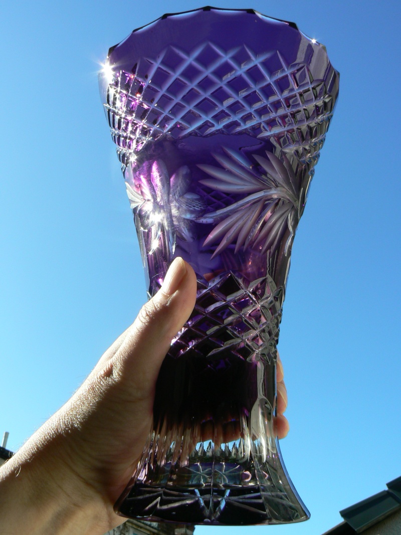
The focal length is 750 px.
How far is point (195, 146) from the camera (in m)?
0.394
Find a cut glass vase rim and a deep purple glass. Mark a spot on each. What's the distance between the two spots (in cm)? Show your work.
Cut glass vase rim: pixel (232, 10), depth ≈ 38.9 cm
Deep purple glass: pixel (234, 236), depth ≈ 39.1 cm
Gap in the image plane ≈ 11.7 cm
Depth gap = 39.1 - 38.9 = 0.2 cm
Straight-line distance = √(gap in the image plane² + depth gap²) = √(11.7² + 0.2²) = 11.7 cm
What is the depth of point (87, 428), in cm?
44.9
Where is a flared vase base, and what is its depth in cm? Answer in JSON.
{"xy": [215, 504], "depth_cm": 35.2}
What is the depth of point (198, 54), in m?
0.395
